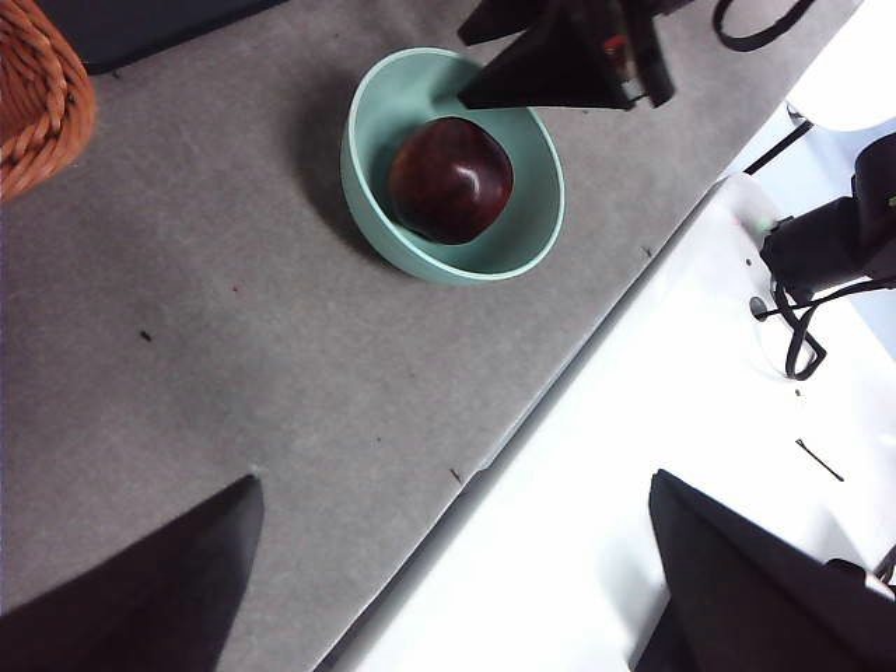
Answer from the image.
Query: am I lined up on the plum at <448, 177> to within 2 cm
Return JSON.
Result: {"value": false}
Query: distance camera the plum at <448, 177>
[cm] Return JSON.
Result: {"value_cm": 30.2}
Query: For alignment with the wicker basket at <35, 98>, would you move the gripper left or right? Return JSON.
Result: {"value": "left"}
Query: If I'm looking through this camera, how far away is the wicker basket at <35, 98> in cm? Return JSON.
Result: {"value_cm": 21.8}
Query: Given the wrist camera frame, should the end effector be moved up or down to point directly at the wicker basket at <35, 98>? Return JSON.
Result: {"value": "up"}
